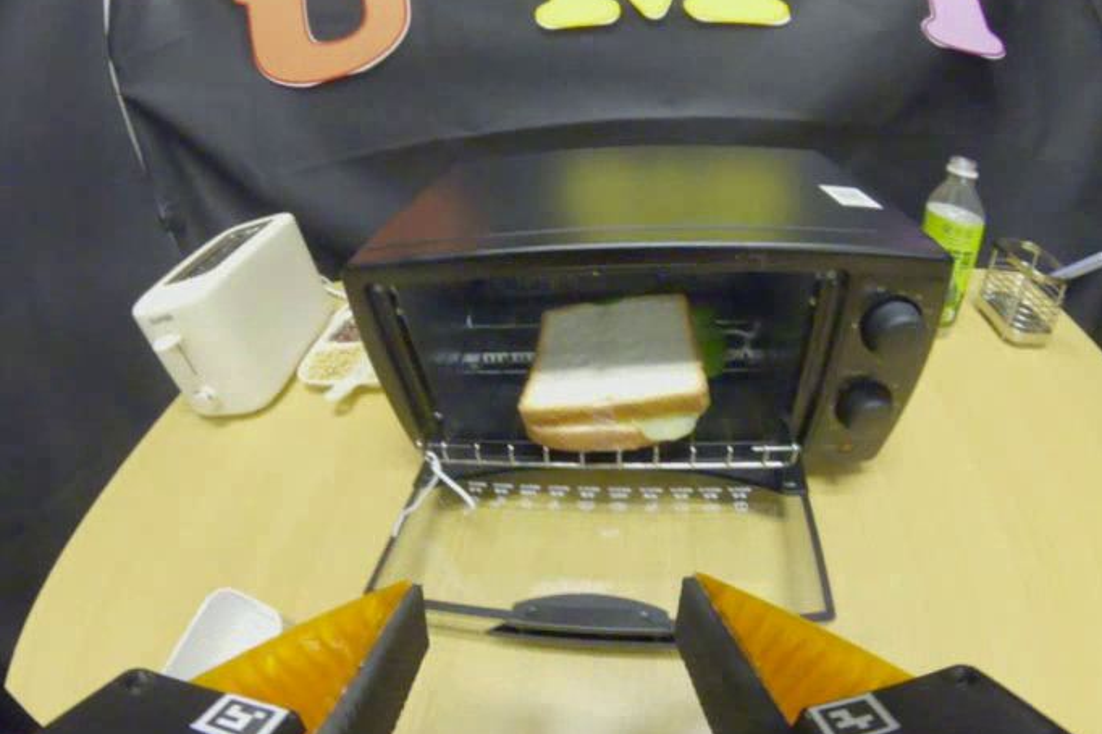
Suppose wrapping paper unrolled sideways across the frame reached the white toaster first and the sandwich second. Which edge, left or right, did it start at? left
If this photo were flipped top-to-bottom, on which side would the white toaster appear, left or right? left
